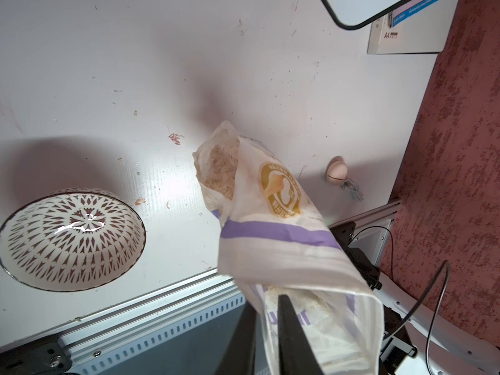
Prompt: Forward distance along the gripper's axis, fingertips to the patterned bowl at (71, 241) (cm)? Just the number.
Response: 12.9

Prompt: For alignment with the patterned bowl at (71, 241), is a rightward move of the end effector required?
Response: no

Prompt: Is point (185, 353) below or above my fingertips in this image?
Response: below

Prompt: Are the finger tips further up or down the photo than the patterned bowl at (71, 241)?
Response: down

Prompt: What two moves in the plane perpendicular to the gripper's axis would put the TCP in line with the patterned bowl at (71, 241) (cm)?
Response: 23.0 to the left / 7.6 down

